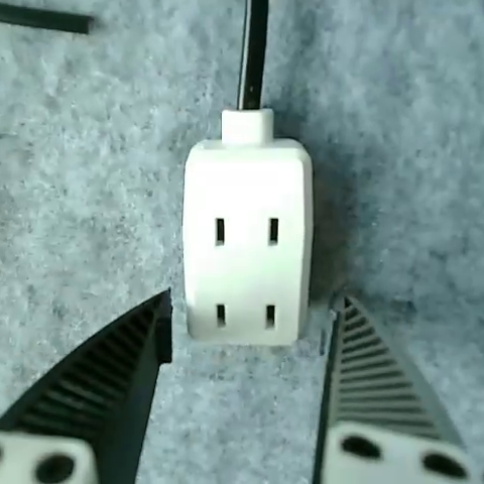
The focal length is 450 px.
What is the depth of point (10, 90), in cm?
12.5
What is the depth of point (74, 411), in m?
0.087
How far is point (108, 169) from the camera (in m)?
0.127
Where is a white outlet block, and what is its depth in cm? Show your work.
Position in the image: (248, 243)
Endpoints: (247, 111), (247, 343)
Size in the image = 343 - 111 = 232 px
True size ≈ 5.6 cm
Depth = focal length · true size / size in the image = 450 · 5.6 / 232 = 10.9 cm
